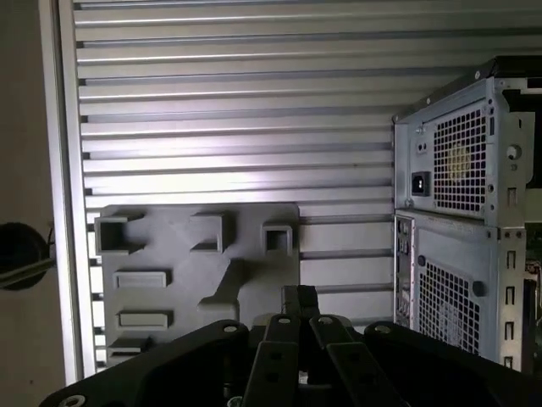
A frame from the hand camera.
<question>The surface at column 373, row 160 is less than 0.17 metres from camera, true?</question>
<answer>no</answer>
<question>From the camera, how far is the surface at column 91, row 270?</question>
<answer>0.375 metres</answer>
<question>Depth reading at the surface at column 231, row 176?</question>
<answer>0.368 metres</answer>
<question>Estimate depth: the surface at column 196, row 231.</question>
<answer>0.365 metres</answer>
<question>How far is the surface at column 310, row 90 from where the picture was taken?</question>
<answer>0.361 metres</answer>
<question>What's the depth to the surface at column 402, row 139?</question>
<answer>0.355 metres</answer>
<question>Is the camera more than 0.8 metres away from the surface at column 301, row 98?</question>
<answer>no</answer>
